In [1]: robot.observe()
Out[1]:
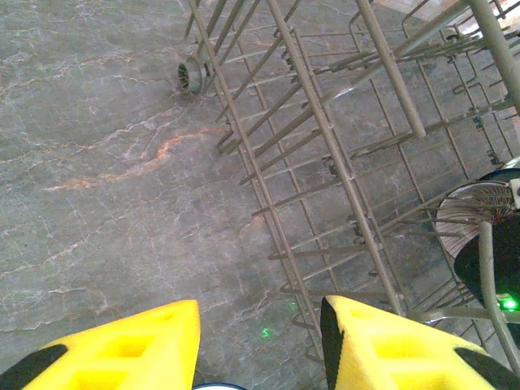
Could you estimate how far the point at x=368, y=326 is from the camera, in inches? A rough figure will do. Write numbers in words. Three inches.
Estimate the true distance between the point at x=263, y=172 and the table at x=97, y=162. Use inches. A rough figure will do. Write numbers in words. Six inches.
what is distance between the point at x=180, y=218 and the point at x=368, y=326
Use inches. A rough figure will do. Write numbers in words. Nine inches.
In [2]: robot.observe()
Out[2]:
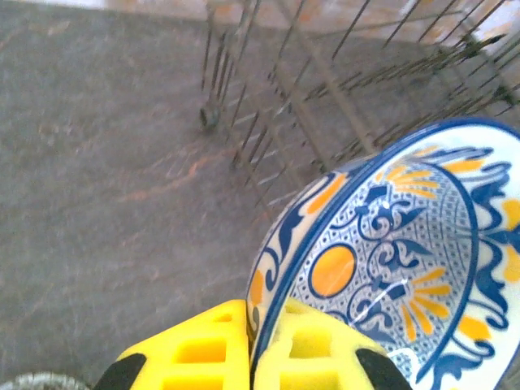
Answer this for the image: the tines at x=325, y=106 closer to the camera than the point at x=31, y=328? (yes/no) No.
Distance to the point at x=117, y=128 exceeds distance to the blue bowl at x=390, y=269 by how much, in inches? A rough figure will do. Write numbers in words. Eleven inches.
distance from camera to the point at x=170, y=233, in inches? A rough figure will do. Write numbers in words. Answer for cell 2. Fifteen inches.
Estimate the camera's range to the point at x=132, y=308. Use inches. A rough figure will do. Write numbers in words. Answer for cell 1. Ten inches.
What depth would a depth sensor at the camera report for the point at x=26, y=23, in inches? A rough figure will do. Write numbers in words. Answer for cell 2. Seventeen inches.
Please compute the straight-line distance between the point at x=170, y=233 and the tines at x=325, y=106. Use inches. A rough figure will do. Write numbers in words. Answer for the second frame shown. Twelve inches.
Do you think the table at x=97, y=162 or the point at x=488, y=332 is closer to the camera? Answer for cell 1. The table at x=97, y=162.
